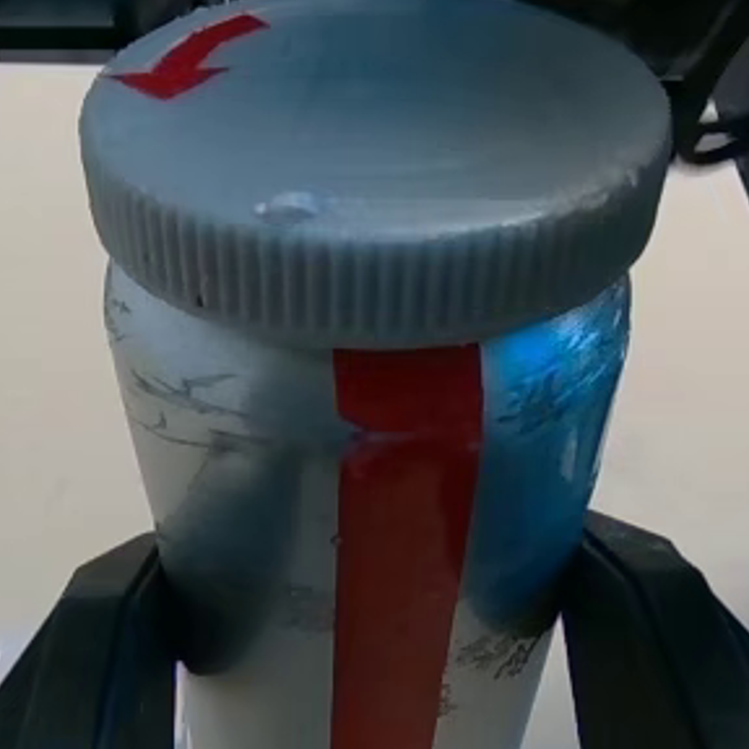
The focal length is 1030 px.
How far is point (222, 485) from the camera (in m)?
0.092
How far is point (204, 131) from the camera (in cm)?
8.3
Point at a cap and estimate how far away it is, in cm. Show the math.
Pixel: (375, 165)
Opposite edges: (84, 165), (664, 165)
Span in pixels = 664 − 84 = 580 px
Physical span ≈ 4.6 cm
Distance = focal length × physical span ÷ span in pixels = 1030 × 4.6 ÷ 580 = 8.2 cm
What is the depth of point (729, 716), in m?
0.085
